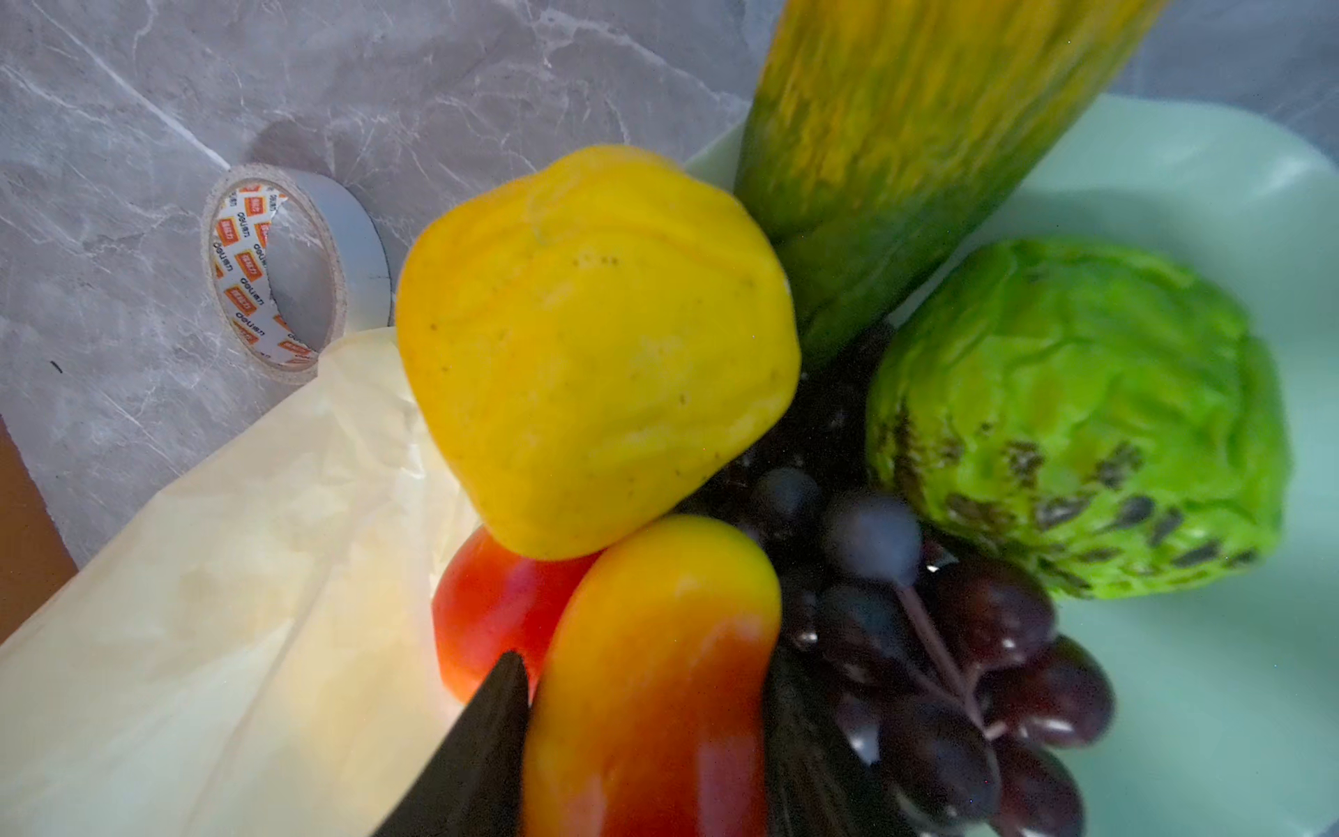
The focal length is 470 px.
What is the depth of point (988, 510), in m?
0.083
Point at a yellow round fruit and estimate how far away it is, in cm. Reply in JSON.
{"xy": [593, 347], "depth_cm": 7.0}
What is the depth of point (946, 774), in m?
0.072
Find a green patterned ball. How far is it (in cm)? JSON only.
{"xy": [1072, 413], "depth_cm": 7.6}
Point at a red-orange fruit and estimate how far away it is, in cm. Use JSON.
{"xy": [653, 602], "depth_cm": 7.7}
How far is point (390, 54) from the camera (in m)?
0.199
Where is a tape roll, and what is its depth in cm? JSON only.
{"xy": [283, 276], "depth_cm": 24.8}
